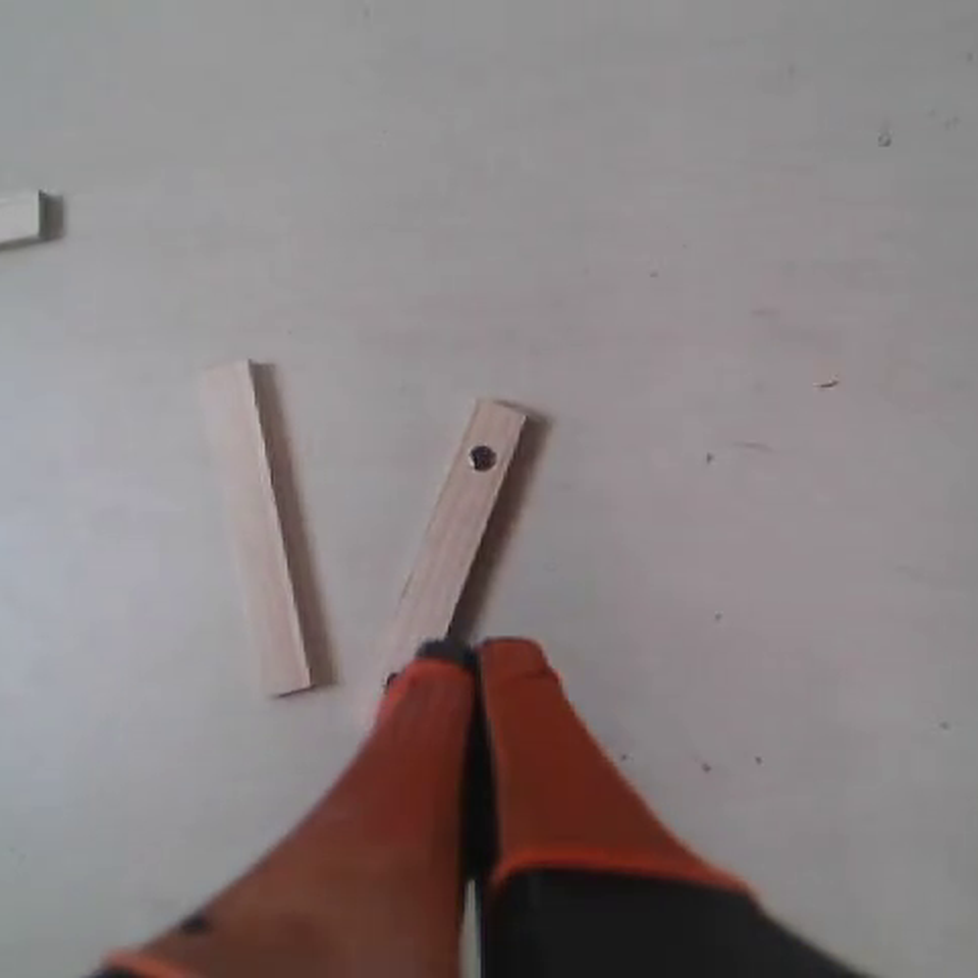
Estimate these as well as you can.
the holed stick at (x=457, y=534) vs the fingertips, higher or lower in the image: higher
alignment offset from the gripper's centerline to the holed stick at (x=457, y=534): 0.6 cm to the left, then 6.2 cm down
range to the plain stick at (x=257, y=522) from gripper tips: 22.3 cm
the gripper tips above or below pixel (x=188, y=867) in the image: above
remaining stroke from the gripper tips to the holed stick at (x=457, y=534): 18.0 cm
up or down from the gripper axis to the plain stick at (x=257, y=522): down
